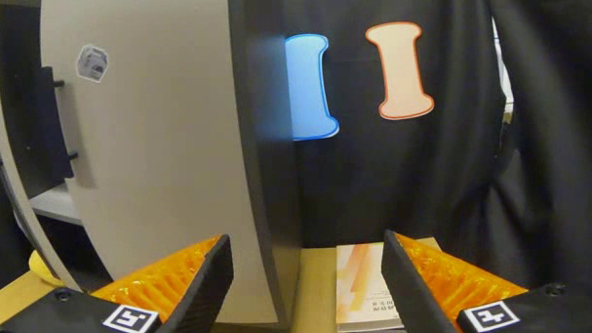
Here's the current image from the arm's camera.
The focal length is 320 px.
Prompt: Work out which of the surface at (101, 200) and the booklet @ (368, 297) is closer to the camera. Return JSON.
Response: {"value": "surface at (101, 200)"}

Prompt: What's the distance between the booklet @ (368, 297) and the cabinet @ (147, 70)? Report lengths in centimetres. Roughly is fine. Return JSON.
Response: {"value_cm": 56}

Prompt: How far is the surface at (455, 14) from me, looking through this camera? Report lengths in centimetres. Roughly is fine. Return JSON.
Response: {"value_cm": 79}

